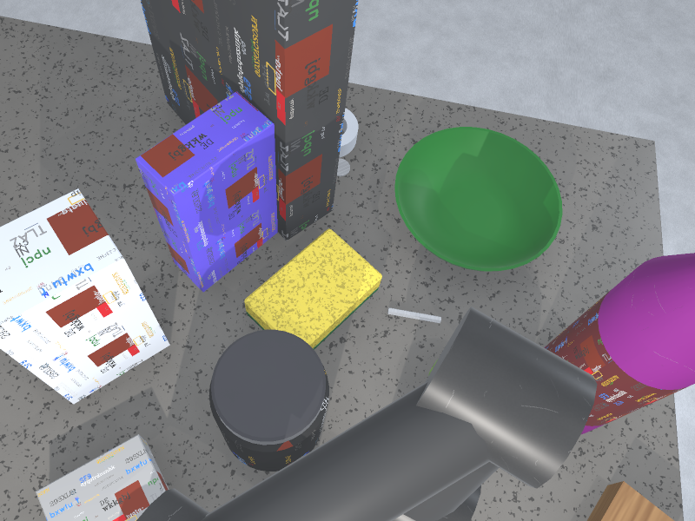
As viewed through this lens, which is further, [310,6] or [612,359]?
[612,359]

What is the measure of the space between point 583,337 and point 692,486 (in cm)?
97.5

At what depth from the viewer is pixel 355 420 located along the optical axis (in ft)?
1.665

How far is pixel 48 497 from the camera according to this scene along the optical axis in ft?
1.431

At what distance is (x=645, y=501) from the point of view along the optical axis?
0.472 metres

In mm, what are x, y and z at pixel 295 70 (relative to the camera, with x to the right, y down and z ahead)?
(-32, -119, 386)

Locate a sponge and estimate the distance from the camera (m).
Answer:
(314, 290), 0.526 m

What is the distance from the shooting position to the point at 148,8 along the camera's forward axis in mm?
515

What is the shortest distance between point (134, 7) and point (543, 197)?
4.550 ft

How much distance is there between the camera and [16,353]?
38.3 cm

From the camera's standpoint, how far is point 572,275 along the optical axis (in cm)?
58.7

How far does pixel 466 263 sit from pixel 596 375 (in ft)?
0.575

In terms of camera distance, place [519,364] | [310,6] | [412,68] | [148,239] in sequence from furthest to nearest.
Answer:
[412,68] → [148,239] → [310,6] → [519,364]

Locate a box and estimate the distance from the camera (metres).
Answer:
[215, 188], 0.438 metres

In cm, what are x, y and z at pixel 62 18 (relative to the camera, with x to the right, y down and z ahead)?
(-72.5, -61.5, 156.0)

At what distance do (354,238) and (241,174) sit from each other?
0.530 ft

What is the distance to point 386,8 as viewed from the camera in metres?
1.677

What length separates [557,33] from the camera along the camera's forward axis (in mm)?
1690

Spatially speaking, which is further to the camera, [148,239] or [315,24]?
[148,239]

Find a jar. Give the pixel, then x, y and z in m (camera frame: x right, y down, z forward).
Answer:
(269, 398), at (-0.050, 0.089, 0.393)
